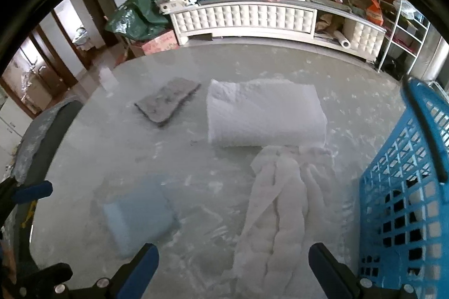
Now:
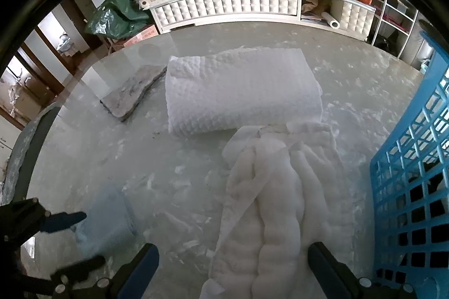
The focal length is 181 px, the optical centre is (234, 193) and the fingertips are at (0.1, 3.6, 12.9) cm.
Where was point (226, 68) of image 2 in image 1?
[256, 96]
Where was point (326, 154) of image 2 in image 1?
[326, 171]
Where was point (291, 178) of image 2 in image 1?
[299, 184]
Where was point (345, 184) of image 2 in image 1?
[339, 193]
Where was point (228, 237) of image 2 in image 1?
[253, 223]
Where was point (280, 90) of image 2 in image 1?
[296, 120]
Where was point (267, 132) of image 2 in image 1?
[284, 152]
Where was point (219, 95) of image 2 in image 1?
[251, 118]
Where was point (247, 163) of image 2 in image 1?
[269, 173]
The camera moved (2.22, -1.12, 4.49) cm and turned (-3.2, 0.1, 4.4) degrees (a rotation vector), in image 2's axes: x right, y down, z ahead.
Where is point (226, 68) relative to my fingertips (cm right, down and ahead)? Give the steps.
Match in image 1: (256, 96)
Lens distortion: too large to triangulate
Depth ≈ 12.7 cm
Right of the camera ≈ -0.7 cm
Down from the camera ≈ -10.6 cm
Offset = (right, down, depth) − fingertips = (-0.7, -10.6, 12.7) − (0.1, 3.6, 12.9) = (-0.8, -14.2, -0.2) cm
Between the fingers? no
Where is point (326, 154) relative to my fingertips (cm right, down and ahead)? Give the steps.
Match in image 1: (326, 171)
Lens distortion: too large to triangulate
Depth ≈ 12.0 cm
Right of the camera ≈ 6.9 cm
Down from the camera ≈ -2.9 cm
Offset = (right, down, depth) − fingertips = (6.9, -2.9, 12.0) − (0.1, 3.6, 12.9) = (6.8, -6.5, -0.9) cm
Between the fingers? no
